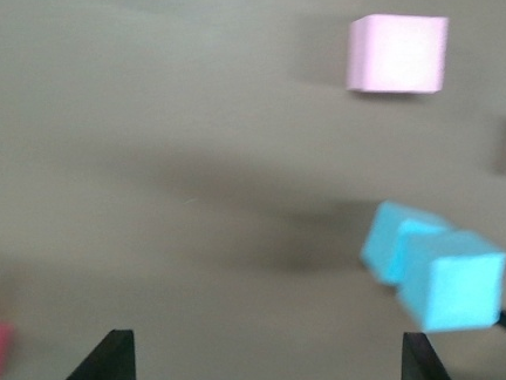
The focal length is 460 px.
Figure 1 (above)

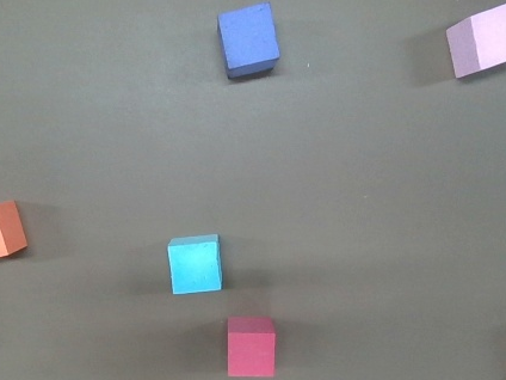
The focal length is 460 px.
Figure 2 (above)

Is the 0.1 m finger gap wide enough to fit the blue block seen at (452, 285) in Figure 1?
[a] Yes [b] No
[a]
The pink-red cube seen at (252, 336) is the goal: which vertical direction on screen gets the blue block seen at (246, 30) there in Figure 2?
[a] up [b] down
[b]
